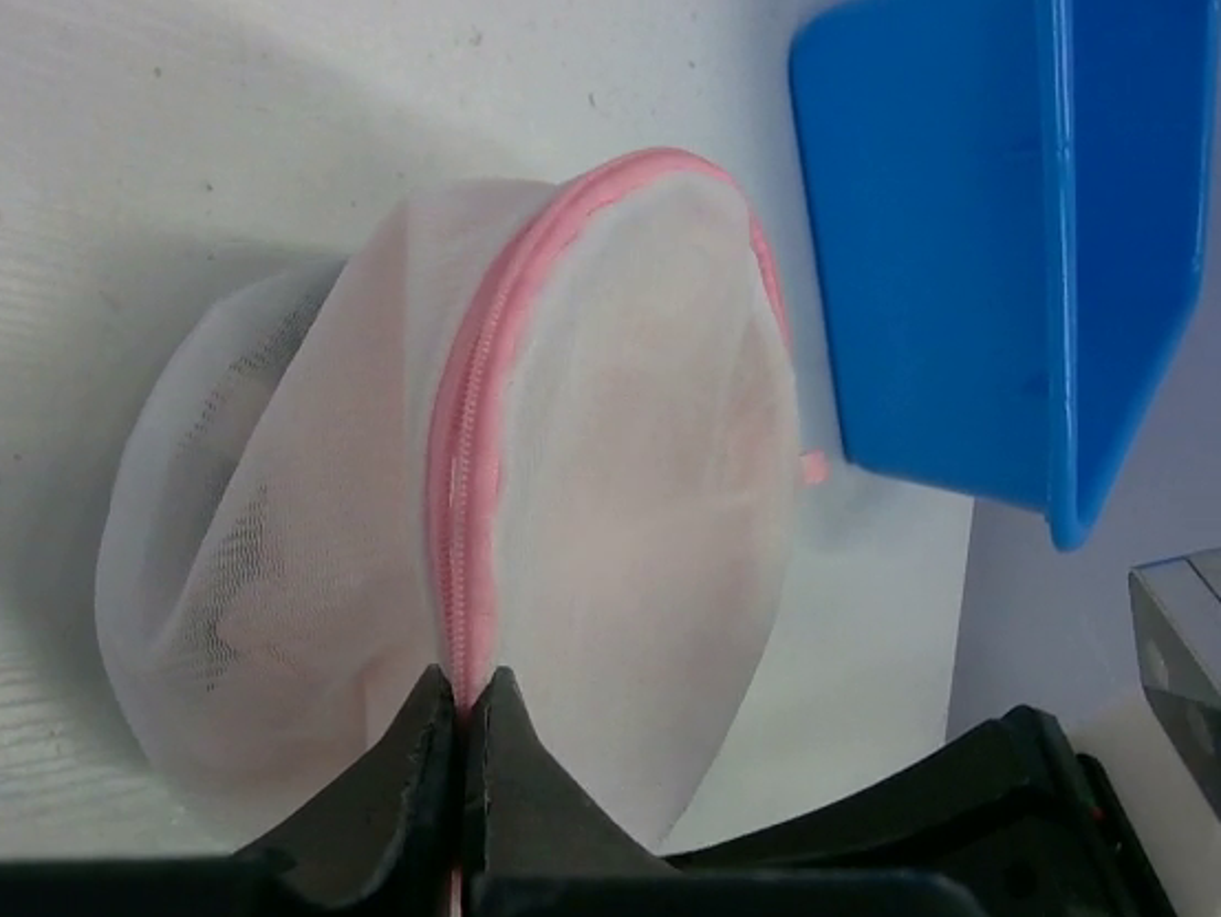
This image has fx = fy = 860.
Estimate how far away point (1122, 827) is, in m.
0.183
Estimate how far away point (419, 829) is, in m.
0.081
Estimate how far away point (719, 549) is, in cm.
22.5
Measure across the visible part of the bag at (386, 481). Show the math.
True span ≈ 17.6 cm
Edge pixels: (121, 468), (792, 503)
Span in the image = √((792 − 121)² + (503 − 468)²) = 672 px
